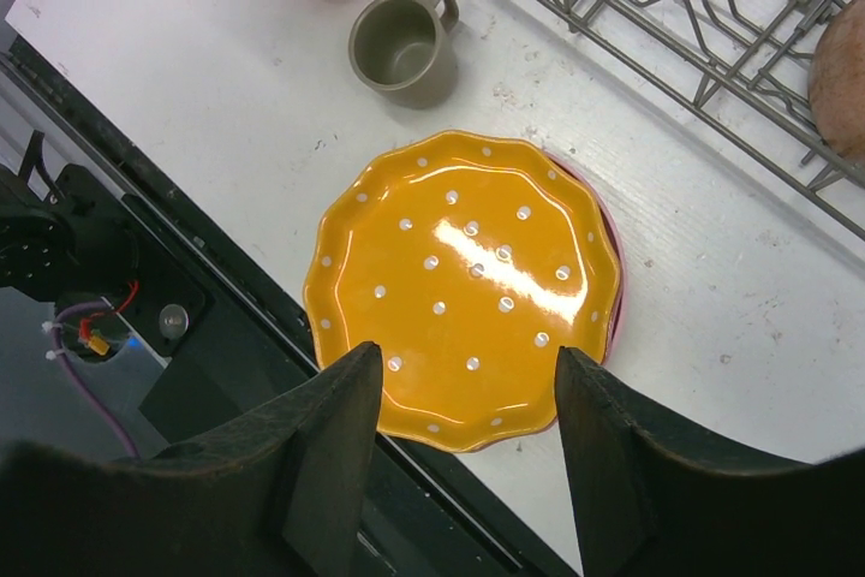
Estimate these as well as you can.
If I tell the robot to shift its gripper leftward in the camera frame, will that help it reach the grey-green cup?
Answer: yes
As seen from the camera, a string stretched from the grey-green cup to the gripper would run in which direction, left or right?
Answer: right
